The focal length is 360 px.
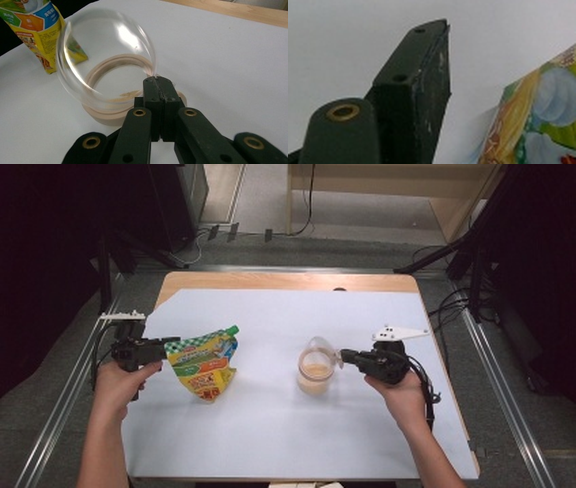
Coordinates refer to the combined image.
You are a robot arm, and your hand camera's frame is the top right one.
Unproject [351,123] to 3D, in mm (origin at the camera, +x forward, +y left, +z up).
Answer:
(72, 14, -7)

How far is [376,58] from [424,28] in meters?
0.113

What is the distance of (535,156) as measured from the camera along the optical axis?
0.500 feet

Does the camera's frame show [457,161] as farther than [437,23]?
Yes

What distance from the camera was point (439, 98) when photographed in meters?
0.096

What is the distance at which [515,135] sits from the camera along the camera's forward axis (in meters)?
0.164

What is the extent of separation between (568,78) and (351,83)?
0.114 metres

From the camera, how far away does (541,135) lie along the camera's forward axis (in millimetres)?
150

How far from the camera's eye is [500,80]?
0.233 m

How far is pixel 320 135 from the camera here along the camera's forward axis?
70 millimetres

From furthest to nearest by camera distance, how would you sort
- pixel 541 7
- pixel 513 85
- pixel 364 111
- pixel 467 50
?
pixel 541 7 → pixel 467 50 → pixel 513 85 → pixel 364 111

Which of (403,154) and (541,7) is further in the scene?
(541,7)

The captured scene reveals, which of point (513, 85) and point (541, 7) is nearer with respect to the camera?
point (513, 85)

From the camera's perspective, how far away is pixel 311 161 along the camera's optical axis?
0.064 meters

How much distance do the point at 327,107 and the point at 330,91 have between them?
124 millimetres

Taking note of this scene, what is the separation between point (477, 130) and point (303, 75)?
98 millimetres

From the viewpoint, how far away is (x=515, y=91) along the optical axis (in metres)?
0.184

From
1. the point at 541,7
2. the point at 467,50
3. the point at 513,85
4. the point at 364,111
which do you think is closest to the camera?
the point at 364,111

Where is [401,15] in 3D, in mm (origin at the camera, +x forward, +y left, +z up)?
(229, 18, 41)

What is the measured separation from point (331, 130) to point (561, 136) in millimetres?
102

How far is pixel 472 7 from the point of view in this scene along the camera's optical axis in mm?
249

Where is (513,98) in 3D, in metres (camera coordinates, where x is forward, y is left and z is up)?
(0.182, -0.042, -0.009)
